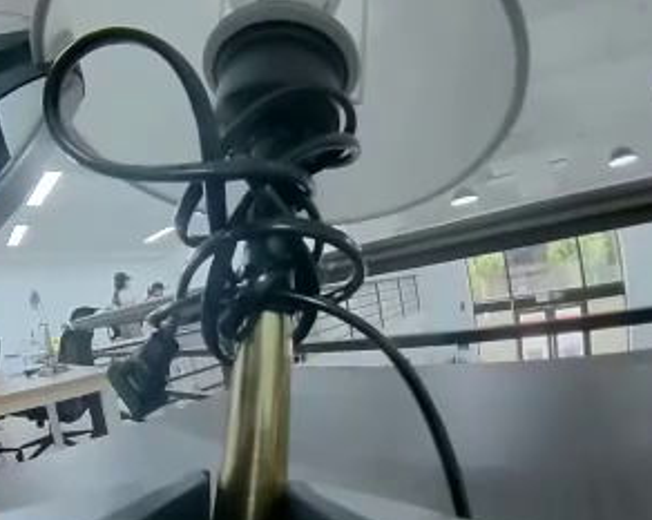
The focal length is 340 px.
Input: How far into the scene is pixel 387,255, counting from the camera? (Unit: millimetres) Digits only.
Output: 775
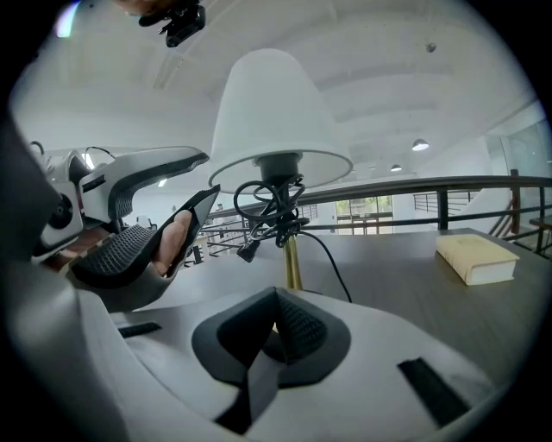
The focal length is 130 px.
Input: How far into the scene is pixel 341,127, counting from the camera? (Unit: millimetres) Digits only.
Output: 3535
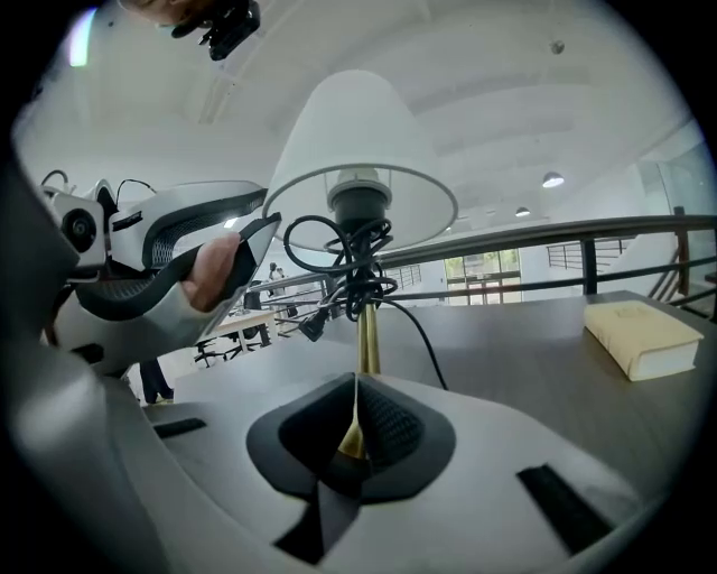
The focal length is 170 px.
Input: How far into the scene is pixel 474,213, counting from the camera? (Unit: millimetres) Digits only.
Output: 5280
